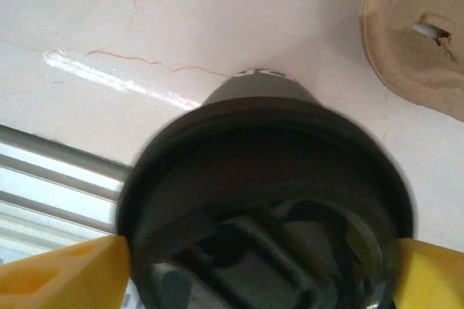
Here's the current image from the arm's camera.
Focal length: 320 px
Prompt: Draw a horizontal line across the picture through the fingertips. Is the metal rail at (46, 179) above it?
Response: Yes

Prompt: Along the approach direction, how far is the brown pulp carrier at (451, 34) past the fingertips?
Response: 10.1 cm

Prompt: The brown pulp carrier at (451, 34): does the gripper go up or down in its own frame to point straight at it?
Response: Up

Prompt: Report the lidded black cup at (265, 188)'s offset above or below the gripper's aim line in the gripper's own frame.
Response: Up by 3.2 cm

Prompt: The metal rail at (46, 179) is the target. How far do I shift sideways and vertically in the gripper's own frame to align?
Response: Left by 14.3 cm, down by 4.7 cm

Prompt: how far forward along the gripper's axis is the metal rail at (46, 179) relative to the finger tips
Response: 10.7 cm

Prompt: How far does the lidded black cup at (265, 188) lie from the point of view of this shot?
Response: 6.9 cm

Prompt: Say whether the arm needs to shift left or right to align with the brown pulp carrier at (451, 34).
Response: Right

